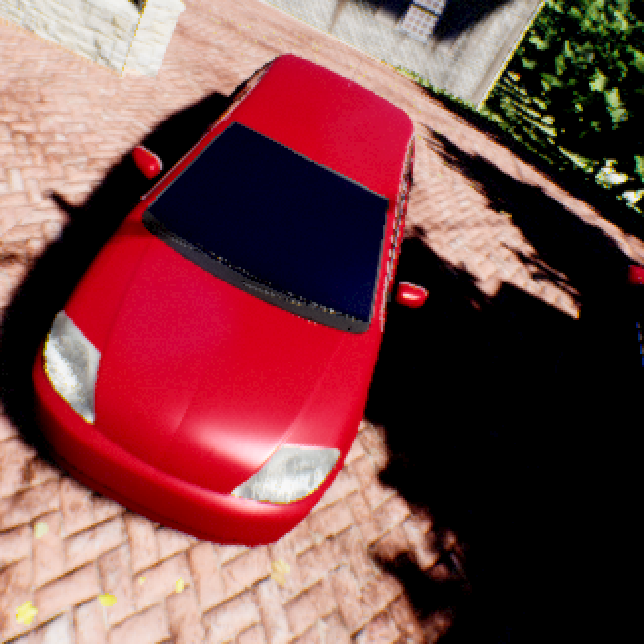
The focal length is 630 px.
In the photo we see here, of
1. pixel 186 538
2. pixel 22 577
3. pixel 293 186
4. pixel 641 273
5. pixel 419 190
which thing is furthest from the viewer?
pixel 419 190

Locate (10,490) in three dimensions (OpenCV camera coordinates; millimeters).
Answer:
(-1729, 905, 3609)

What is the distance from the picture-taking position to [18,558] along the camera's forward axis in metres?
3.43

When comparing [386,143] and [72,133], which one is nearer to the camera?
[386,143]

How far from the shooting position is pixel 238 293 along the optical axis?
3.81 m

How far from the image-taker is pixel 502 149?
13.1 meters

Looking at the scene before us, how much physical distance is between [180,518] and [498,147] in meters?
11.6

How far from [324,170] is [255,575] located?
101 inches

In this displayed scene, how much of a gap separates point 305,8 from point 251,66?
9.57 metres

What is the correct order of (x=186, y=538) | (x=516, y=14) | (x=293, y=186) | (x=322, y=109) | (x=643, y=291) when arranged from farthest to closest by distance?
(x=516, y=14) > (x=643, y=291) > (x=322, y=109) > (x=293, y=186) > (x=186, y=538)

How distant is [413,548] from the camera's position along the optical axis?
452 centimetres

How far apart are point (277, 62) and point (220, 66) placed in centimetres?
377

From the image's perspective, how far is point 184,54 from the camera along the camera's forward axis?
26.7 ft

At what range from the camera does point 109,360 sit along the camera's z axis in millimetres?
3348

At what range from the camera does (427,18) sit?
20.4 meters

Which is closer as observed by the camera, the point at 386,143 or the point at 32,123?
the point at 386,143

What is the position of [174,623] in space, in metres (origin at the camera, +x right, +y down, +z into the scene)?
(-0.78, 1.53, 3.58)

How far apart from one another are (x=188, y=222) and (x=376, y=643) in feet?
8.80

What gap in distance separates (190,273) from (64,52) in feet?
14.9

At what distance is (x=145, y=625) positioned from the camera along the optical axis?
11.5ft

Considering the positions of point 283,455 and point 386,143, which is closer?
point 283,455

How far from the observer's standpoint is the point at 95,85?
630 centimetres

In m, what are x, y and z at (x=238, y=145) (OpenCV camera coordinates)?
(-0.59, -1.24, 4.22)
